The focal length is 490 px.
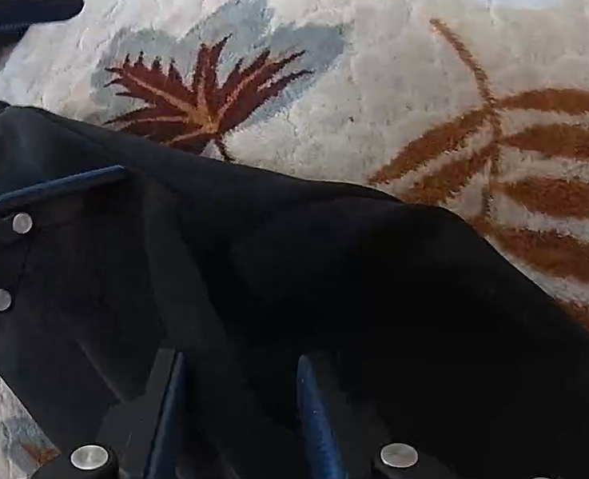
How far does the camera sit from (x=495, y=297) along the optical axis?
0.132 metres

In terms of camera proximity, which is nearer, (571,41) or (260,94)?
(571,41)

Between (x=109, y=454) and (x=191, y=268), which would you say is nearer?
(x=109, y=454)

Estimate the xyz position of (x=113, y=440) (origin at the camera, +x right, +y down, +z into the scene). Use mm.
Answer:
(-34, 39, 84)

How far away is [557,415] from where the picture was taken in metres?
0.117

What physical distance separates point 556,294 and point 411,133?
0.071 m

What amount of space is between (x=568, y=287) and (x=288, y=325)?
85mm

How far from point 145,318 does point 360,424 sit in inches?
3.49

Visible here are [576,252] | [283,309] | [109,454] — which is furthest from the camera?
[283,309]

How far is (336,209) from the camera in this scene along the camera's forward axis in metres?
0.152

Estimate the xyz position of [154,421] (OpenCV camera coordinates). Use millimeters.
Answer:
(-27, 37, 91)

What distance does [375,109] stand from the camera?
169 mm

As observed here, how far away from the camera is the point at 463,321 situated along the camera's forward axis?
0.136m

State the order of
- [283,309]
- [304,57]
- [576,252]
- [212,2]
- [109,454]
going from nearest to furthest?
[109,454] → [576,252] → [283,309] → [304,57] → [212,2]

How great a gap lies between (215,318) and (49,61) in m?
0.246

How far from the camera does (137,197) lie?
0.173 meters

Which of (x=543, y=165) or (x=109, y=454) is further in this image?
(x=543, y=165)

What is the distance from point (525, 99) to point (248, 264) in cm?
10.6

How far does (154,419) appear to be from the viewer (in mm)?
92

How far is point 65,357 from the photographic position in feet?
0.547

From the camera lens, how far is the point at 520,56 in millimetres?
148

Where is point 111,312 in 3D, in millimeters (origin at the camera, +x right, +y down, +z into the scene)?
(-63, 25, 160)
